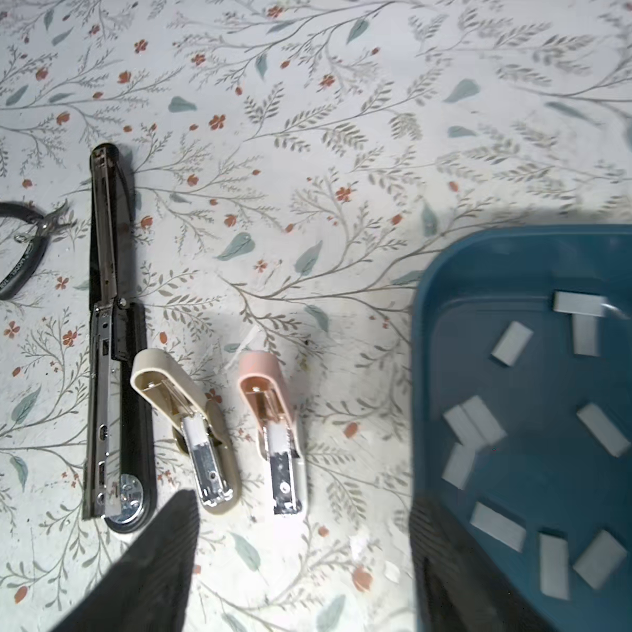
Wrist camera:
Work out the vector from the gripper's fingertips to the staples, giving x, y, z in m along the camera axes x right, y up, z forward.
[0.177, -0.017, 0.114]
